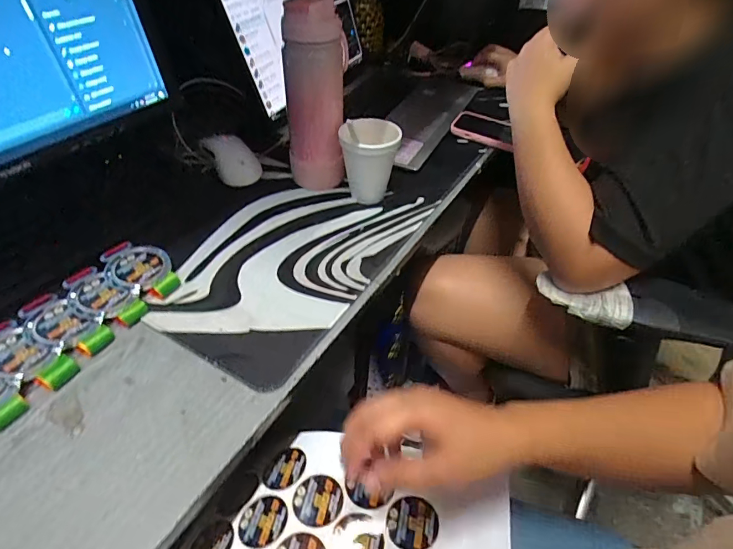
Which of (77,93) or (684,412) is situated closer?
(684,412)

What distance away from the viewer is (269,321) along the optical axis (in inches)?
17.28

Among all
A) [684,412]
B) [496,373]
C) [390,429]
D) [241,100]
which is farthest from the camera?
[496,373]

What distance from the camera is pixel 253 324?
1.426 feet

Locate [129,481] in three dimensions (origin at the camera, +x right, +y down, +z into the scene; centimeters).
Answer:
(-17.8, 15.6, 32.9)

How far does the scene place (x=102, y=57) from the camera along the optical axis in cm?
52.3

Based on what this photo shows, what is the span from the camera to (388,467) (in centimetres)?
31.6

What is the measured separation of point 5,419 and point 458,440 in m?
0.361

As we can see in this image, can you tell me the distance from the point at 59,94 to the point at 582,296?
2.148 feet

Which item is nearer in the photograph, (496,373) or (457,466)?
(457,466)

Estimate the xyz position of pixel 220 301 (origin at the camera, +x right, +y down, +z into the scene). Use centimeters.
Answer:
(-15.3, 2.8, 45.8)

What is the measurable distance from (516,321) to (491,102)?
0.451 m

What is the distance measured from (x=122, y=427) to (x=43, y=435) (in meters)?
0.063

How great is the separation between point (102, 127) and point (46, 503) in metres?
0.425

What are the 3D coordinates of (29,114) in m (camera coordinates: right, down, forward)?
(-0.368, -0.174, 0.476)

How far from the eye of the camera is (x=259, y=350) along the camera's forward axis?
0.477 metres

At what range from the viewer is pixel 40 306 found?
42.3 centimetres

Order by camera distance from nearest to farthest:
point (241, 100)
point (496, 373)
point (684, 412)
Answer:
point (684, 412) → point (241, 100) → point (496, 373)

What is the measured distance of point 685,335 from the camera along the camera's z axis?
1.580 ft

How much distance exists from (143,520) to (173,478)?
31 millimetres

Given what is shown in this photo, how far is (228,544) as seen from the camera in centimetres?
39.1

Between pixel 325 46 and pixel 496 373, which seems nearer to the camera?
pixel 325 46

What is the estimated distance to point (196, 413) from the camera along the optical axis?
1.213ft
